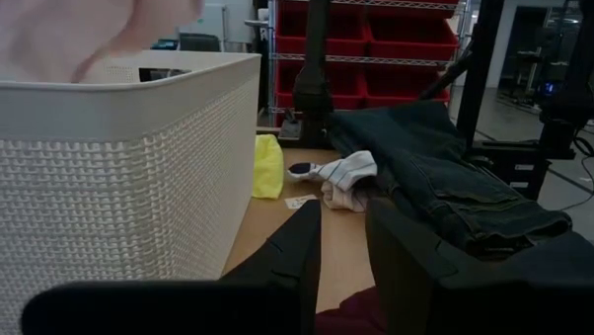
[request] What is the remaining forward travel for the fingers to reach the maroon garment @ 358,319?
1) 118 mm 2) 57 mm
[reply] 1
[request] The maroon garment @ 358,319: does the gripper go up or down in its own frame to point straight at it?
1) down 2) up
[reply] 1
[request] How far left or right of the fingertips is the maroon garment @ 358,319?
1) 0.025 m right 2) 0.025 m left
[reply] 1
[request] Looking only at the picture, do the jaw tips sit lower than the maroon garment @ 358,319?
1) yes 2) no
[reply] 2
